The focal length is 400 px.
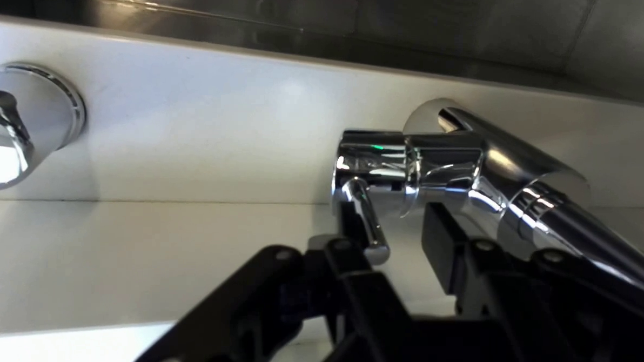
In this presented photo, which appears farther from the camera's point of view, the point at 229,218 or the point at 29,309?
the point at 229,218

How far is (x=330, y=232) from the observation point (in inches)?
10.26

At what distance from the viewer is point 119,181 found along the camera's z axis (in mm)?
238

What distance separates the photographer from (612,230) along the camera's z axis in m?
0.171

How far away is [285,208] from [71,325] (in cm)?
14.2

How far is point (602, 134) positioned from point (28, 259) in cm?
41.3

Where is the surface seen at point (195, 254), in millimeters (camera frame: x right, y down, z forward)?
(-69, 41, 216)

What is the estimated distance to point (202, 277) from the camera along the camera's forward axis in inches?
7.99

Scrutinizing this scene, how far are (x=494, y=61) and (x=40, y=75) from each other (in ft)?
1.449

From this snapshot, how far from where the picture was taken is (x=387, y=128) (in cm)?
27.4

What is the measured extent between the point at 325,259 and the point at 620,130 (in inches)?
13.38

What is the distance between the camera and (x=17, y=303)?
168 mm

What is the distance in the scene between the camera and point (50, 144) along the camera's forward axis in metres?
0.181

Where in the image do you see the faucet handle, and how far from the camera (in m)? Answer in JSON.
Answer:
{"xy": [368, 218], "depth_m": 0.173}

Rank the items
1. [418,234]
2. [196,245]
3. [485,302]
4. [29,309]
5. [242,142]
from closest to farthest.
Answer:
[485,302]
[29,309]
[196,245]
[242,142]
[418,234]

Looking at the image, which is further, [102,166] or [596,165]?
[596,165]

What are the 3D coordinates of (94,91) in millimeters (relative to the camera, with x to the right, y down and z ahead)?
(-121, -48, 211)

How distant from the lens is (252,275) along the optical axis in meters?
0.109
